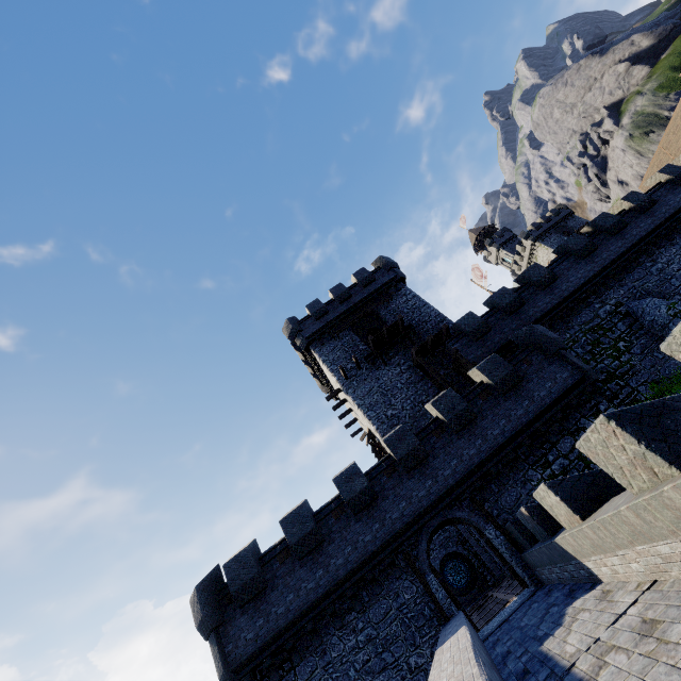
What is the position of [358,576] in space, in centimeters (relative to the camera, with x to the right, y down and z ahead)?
(72, 973, 1405)

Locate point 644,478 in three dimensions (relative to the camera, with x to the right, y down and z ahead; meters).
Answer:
(4.25, 1.93, 4.76)

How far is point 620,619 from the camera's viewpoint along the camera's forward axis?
17.5 ft

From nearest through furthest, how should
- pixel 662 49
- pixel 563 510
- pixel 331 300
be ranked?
pixel 563 510 < pixel 331 300 < pixel 662 49

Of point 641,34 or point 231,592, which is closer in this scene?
point 231,592

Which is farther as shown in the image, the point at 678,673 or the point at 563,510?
the point at 563,510

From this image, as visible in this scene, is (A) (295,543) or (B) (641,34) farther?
(B) (641,34)

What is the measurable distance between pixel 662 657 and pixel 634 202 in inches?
1183

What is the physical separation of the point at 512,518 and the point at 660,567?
996cm

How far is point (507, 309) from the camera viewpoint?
2219 cm

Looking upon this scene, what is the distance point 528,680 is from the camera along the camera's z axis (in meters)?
6.07

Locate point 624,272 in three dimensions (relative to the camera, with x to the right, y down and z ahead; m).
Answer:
(18.74, -4.46, 22.50)

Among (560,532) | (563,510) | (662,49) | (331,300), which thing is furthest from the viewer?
(662,49)

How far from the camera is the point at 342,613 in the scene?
13.8 meters

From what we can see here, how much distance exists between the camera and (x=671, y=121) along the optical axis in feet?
137

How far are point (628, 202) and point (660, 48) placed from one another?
3294 inches

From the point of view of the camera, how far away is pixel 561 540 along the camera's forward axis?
8.17m

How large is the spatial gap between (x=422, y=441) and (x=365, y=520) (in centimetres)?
446

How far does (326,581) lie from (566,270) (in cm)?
2354

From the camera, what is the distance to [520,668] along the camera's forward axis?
6918 mm

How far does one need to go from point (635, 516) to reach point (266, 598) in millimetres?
14605

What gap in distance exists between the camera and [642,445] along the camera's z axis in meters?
4.43

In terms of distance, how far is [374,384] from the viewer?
24.6m
